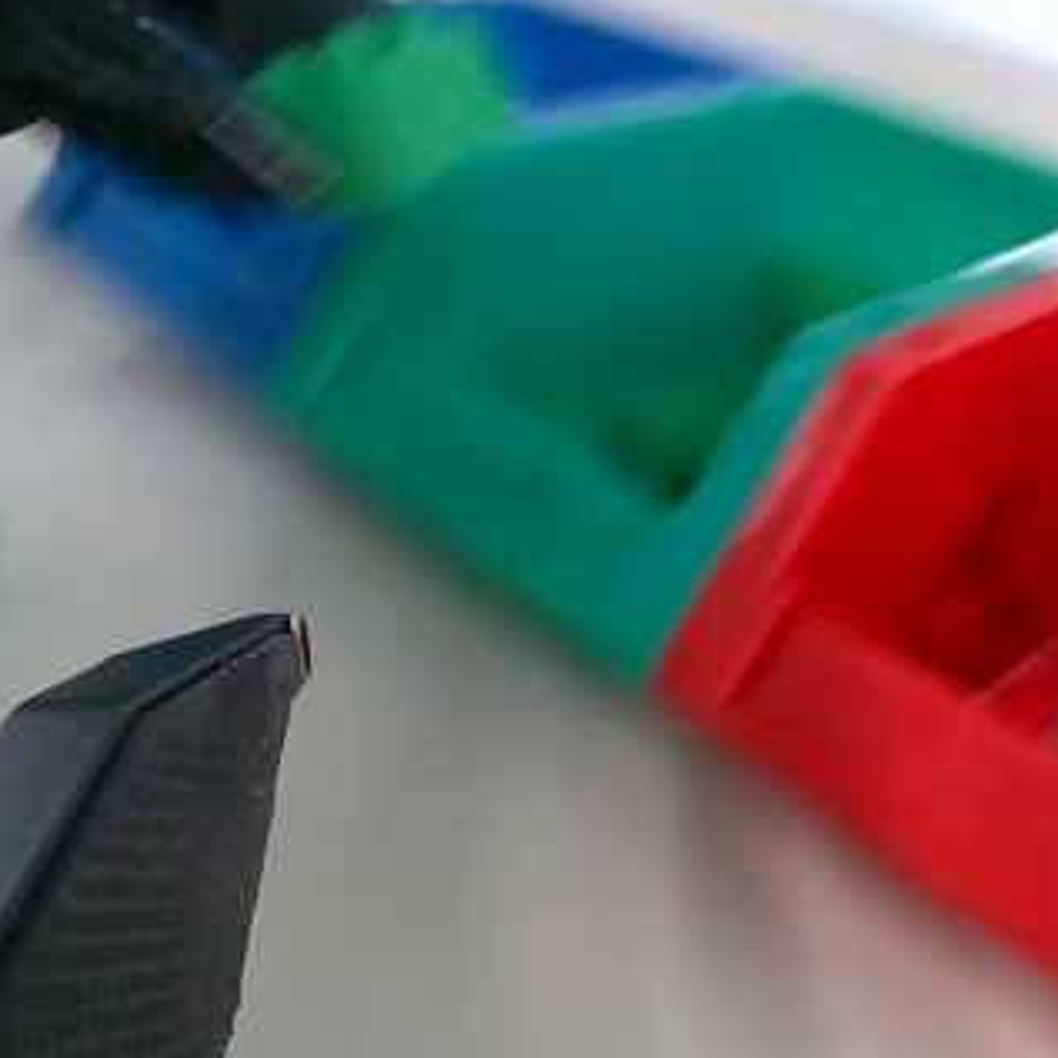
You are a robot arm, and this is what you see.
The green block seen at <402, 98> is approximately 1.5 inches in width.
Measured from the camera, the green block seen at <402, 98> is 9.2 inches away.
The depth at the blue block seen at <231, 275> is 11.5 inches.
